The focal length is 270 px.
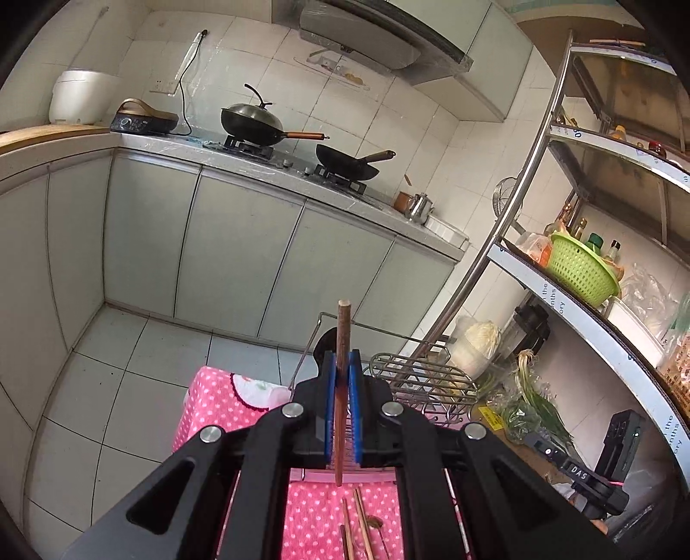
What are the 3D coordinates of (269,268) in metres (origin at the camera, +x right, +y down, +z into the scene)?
(-0.289, -0.095, 1.020)

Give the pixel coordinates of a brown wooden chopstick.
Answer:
(343, 328)

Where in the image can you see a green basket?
[580,269]

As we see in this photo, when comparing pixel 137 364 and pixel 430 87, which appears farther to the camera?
pixel 430 87

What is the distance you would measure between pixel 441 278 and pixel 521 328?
596 millimetres

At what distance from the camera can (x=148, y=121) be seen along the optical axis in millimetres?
610

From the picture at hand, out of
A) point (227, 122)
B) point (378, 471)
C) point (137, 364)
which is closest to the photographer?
point (378, 471)

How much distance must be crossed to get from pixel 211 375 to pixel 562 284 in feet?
2.33

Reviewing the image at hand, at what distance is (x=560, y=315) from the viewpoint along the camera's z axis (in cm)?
40.4

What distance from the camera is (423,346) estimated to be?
2.473ft

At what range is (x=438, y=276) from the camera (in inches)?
49.19

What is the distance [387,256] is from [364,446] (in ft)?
3.56

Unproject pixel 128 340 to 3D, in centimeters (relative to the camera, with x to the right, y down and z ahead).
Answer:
(-91.4, 20.4, 84.7)

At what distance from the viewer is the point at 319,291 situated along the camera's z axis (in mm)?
1135

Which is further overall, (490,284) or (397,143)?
(397,143)

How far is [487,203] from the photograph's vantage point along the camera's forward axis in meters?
1.11

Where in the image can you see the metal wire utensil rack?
[425, 381]

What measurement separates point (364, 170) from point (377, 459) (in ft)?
3.87

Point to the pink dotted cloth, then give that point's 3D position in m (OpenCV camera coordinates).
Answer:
(311, 513), at (-0.046, 0.325, 0.288)

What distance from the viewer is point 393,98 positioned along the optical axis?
4.036 ft

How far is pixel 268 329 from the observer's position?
1.18 m
